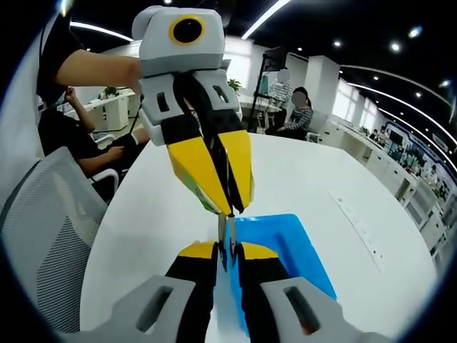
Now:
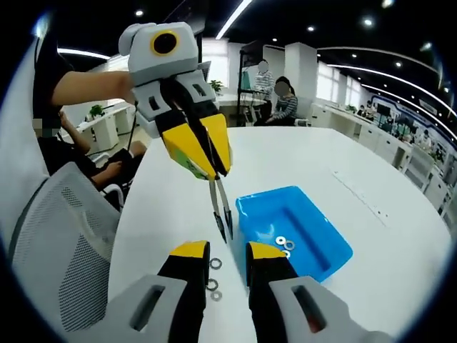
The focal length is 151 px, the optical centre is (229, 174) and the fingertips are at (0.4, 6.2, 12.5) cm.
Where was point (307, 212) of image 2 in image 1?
[300, 244]
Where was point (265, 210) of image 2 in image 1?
[260, 234]
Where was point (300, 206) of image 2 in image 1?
[294, 237]
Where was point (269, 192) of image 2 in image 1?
[267, 217]
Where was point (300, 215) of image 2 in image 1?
[292, 246]
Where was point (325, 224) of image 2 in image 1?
[314, 261]
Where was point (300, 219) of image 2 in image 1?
[291, 250]
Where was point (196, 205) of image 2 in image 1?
[191, 213]
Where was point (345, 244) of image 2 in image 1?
[330, 288]
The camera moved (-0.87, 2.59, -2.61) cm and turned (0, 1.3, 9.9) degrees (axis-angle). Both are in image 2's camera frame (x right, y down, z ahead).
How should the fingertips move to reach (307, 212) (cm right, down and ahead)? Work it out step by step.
In image 1: (300, 244)
Lens distortion: too large to triangulate
Depth ≈ 22.8 cm
Right of the camera ≈ 13.3 cm
Down from the camera ≈ 6.6 cm
From the fingertips = (right, down, depth) − fingertips = (13.3, 6.6, 22.8) − (0.4, 6.2, 12.5) = (12.9, 0.4, 10.3) cm
Between the fingers? no
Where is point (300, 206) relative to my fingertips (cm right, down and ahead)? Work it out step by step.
In image 1: (294, 237)
Lens distortion: too large to triangulate
Depth ≈ 24.4 cm
Right of the camera ≈ 12.7 cm
Down from the camera ≈ 5.8 cm
From the fingertips = (right, down, depth) − fingertips = (12.7, 5.8, 24.4) − (0.4, 6.2, 12.5) = (12.3, -0.4, 11.9) cm
Between the fingers? no
